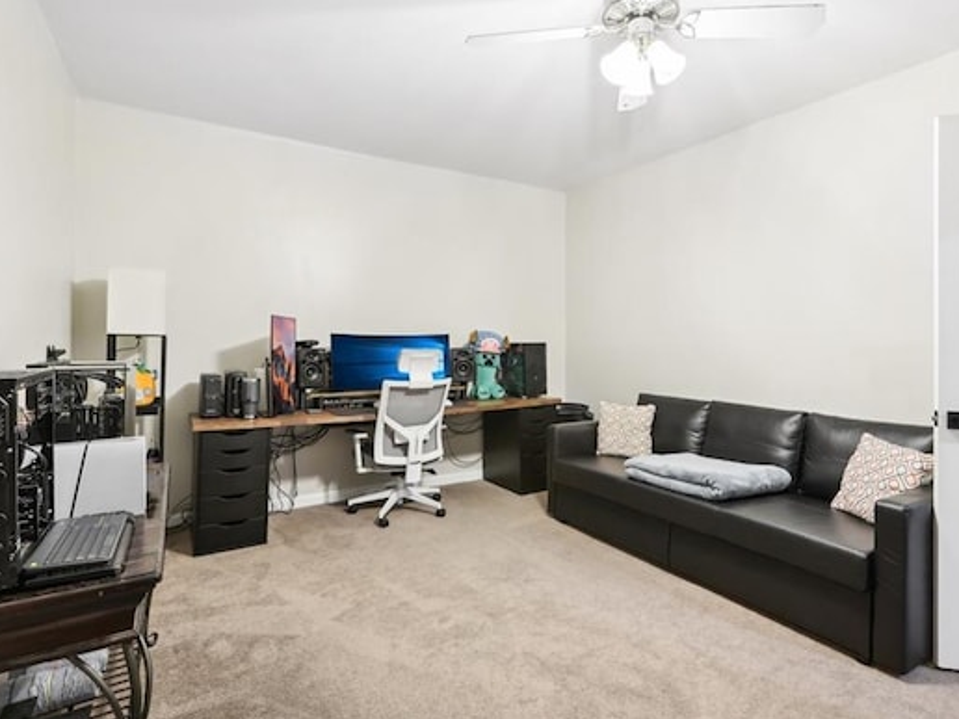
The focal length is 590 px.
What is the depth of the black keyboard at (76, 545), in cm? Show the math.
Edge pixels: (24, 559), (131, 541)
True span ≈ 22.1 cm
Apparent span = sqrt((131 - 24)^2 + (559 - 541)^2) = 109 px
Depth = focal length * true span / apparent span = 590 * 22.1 / 109 = 119.6 cm
